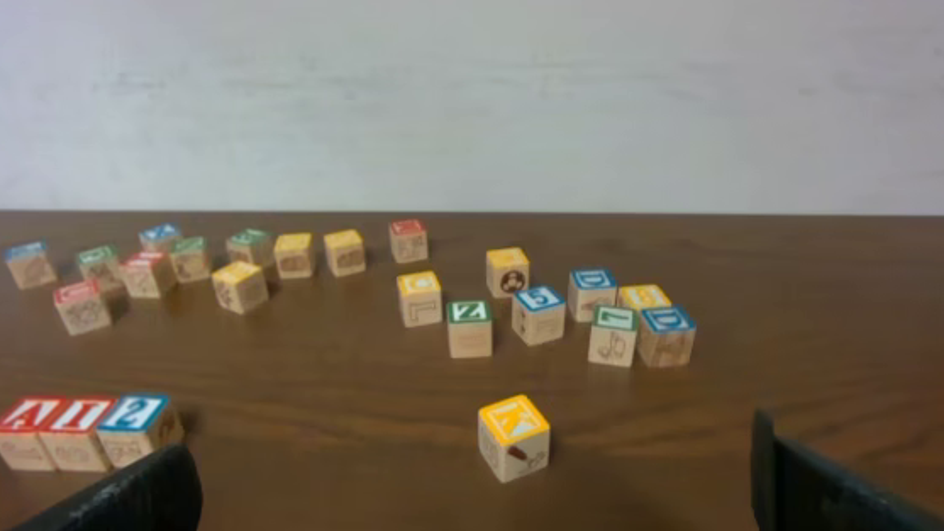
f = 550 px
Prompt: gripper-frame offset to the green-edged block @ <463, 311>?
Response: 0.005 meters to the left, then 0.103 meters down, then 0.281 meters forward

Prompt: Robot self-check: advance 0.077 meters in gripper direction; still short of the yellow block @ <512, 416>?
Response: Yes

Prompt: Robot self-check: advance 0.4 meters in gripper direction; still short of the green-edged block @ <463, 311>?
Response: No

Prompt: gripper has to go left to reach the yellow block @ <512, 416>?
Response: No

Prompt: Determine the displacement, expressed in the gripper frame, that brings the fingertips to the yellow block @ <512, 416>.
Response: 0.024 meters to the right, then 0.115 meters down, then 0.175 meters forward

